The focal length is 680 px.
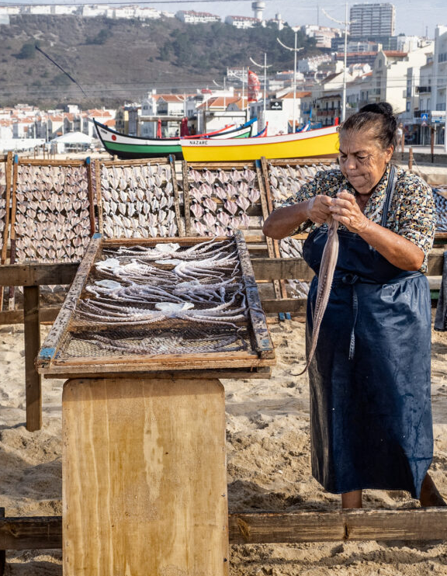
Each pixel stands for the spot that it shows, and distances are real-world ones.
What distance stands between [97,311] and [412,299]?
3.82 feet

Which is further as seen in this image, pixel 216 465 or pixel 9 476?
pixel 9 476

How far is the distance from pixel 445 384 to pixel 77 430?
349cm

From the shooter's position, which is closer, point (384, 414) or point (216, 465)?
point (216, 465)

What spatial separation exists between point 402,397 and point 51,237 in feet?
16.1

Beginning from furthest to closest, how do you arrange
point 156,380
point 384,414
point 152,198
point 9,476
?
point 152,198
point 9,476
point 384,414
point 156,380

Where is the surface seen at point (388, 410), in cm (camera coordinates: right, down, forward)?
(61, 45, 252)

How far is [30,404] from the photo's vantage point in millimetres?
4058

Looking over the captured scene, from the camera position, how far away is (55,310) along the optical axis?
4830 mm

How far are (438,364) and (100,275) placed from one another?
3.27 m

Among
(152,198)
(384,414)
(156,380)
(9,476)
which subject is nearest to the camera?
(156,380)

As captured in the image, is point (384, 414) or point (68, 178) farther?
point (68, 178)

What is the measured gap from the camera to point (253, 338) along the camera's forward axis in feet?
7.18

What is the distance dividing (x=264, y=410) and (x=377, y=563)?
1.83 metres

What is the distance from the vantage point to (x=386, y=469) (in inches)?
102

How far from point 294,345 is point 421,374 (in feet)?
11.1

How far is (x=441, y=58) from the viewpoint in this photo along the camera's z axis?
71301mm

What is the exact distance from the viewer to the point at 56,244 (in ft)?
22.1

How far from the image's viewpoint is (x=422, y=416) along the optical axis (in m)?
2.58

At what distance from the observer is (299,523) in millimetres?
2315

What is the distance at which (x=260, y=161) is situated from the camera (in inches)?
272

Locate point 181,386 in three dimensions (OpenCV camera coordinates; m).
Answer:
(-0.13, 0.30, 2.09)

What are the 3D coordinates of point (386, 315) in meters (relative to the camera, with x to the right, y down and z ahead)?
(0.59, 0.10, 2.48)
